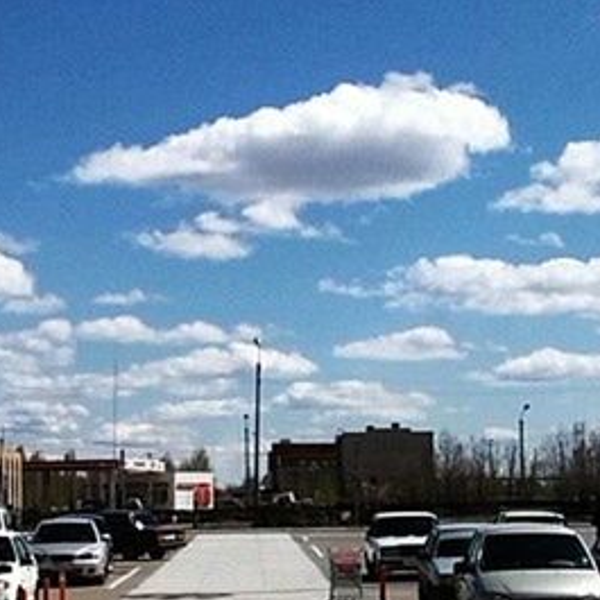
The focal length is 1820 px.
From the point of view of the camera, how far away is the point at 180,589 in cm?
3968

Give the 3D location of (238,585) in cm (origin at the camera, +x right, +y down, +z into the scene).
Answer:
(-139, 647, 4118)

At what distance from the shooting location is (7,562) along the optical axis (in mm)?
29912

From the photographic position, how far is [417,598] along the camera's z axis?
35.1 meters

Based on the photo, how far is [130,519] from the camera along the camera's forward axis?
2271 inches

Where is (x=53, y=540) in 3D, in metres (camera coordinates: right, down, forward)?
(-6.01, 5.86, 44.00)

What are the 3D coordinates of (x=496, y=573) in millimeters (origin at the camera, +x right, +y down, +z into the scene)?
(2587, 3619, 24247)

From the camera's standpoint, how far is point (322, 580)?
42603mm

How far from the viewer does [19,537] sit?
104 ft

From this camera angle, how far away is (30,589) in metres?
30.4

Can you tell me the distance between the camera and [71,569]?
139 ft

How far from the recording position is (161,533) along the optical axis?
60.9 metres
